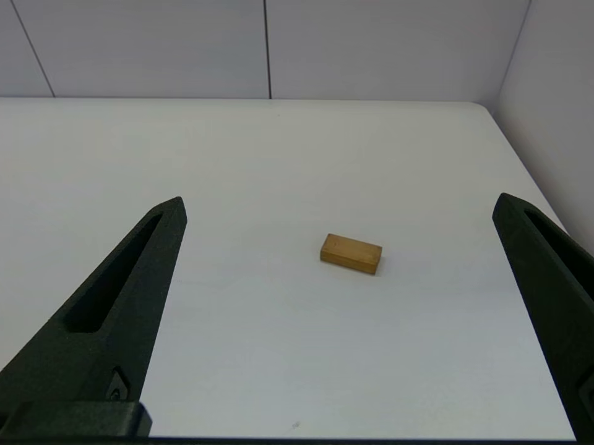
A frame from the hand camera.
the spot at column 388, row 391 depth: 28.7cm
depth at the spot at column 579, row 363: 8.1cm
camera-to-spot at column 413, row 123 distance: 60.2cm
camera proximity the spot at column 17, row 74 vs the spot at column 528, row 40: The spot at column 528, row 40
